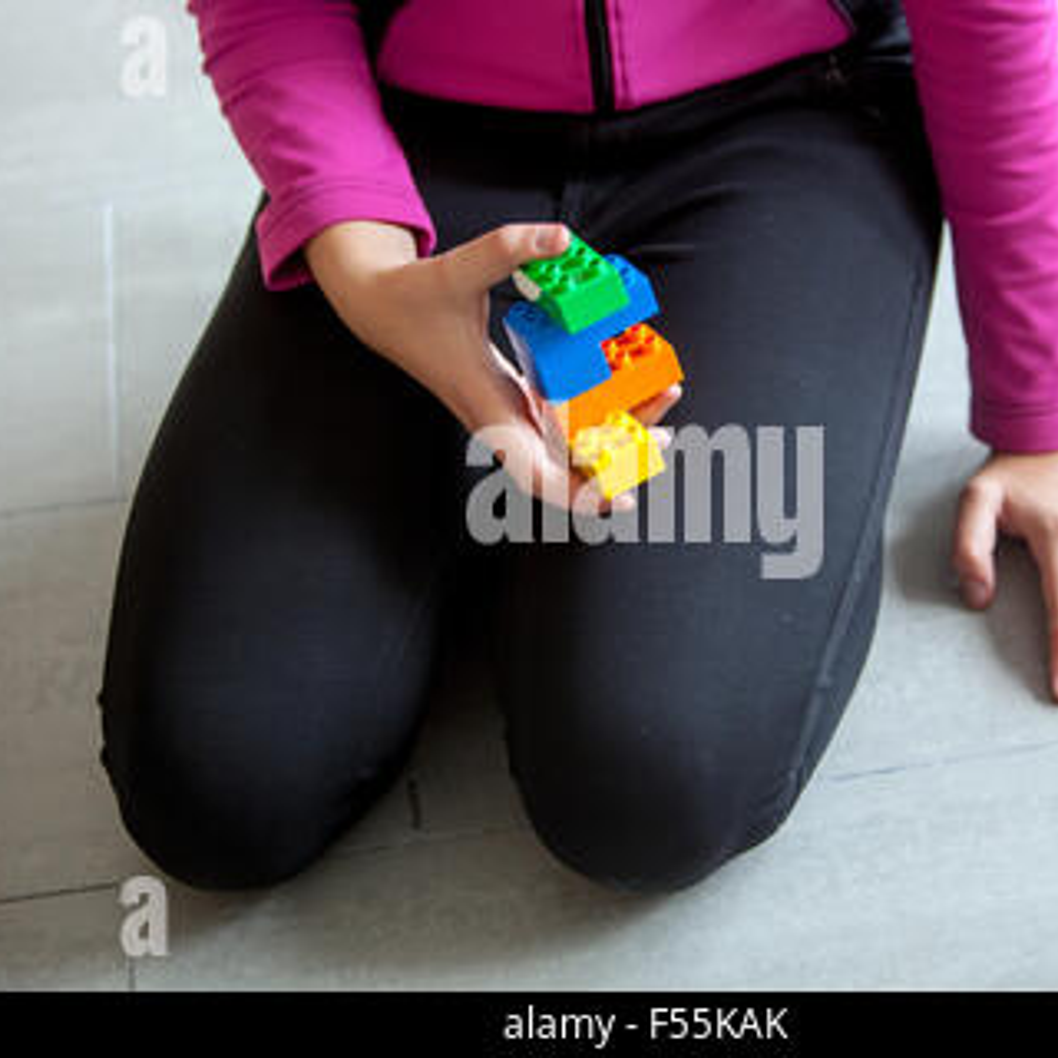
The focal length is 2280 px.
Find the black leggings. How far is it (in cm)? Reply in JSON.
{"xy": [583, 633], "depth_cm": 86.1}
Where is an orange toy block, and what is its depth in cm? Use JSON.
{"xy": [626, 378], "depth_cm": 81.4}
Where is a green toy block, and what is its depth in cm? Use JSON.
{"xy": [573, 285], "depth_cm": 76.6}
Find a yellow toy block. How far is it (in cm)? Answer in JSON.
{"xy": [616, 454], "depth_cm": 82.1}
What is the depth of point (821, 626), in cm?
87.6
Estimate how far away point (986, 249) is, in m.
0.918
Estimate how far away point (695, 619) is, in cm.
85.3
